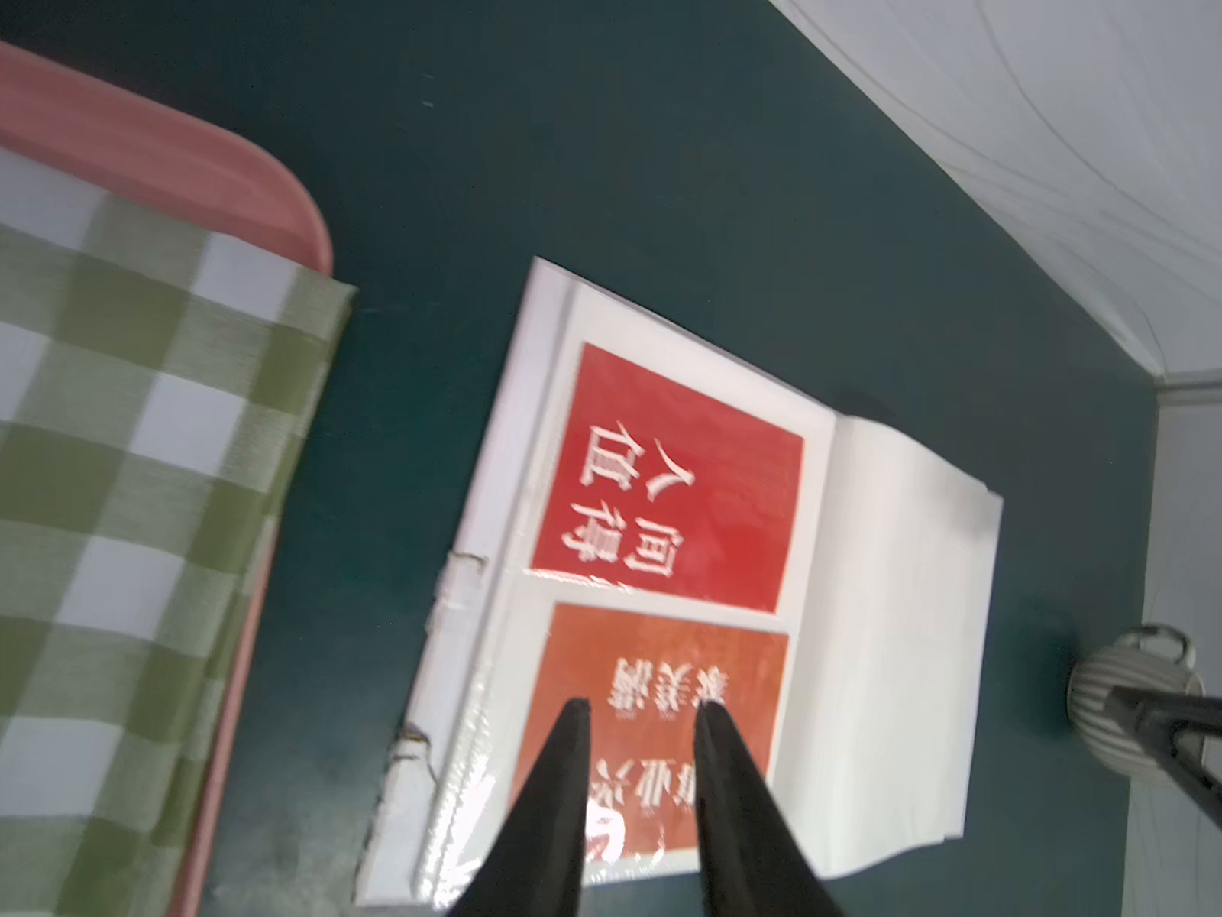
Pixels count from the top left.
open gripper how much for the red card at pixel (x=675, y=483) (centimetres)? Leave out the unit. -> 9.1
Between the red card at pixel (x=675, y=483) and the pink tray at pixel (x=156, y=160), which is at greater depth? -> red card
